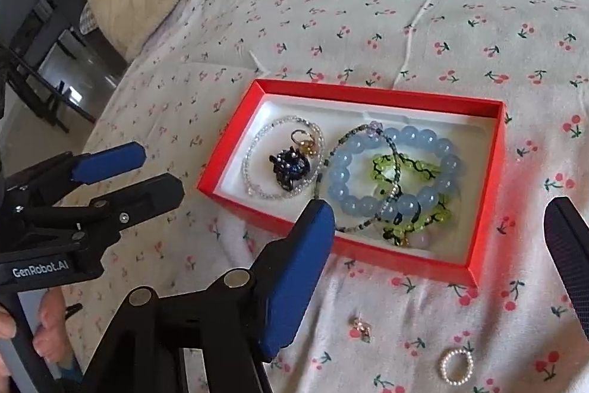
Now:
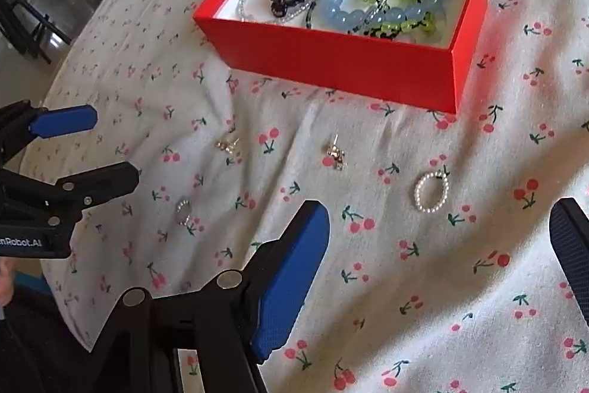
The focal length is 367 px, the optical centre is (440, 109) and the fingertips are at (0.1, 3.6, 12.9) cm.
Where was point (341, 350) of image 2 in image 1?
out of view
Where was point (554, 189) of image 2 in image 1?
[574, 361]
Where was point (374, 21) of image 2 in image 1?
[386, 216]
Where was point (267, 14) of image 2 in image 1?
[273, 184]
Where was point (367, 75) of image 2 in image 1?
[385, 257]
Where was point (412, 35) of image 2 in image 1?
[427, 231]
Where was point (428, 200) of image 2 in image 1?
[454, 374]
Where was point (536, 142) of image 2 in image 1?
[558, 316]
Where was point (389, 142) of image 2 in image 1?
[413, 319]
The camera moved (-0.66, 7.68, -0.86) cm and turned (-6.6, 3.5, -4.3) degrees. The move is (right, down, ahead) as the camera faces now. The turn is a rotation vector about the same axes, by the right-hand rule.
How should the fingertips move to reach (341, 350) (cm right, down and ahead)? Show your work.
Match in image 1: out of view, so can't triangulate
Estimated depth ≈ 14.2 cm
Right of the camera ≈ -4.7 cm
Down from the camera ≈ 11.4 cm
Offset = (right, down, depth) - fingertips = (-4.7, 11.4, 14.2) - (0.1, 3.6, 12.9) = (-4.8, 7.8, 1.3) cm
Between the fingers? no
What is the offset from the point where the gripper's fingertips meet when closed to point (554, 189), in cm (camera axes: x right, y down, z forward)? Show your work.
Match in image 1: (574, 361)
Lens distortion: too large to triangulate
Estimated depth ≈ 16.9 cm
Right of the camera ≈ 5.5 cm
Down from the camera ≈ 3.9 cm
Offset = (right, down, depth) - fingertips = (5.5, 3.9, 16.9) - (0.1, 3.6, 12.9) = (5.4, 0.3, 4.0) cm
Between the fingers? no
